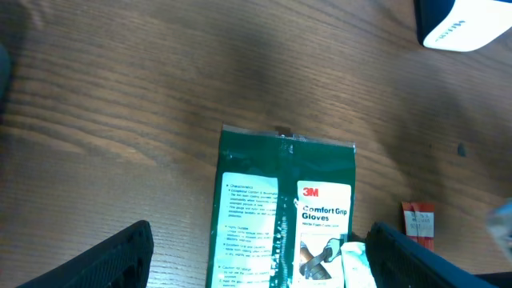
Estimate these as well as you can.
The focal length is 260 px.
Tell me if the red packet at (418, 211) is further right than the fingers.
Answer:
yes
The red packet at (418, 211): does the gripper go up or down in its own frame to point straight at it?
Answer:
down
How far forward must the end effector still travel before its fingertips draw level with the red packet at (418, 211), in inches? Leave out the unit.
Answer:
5.6
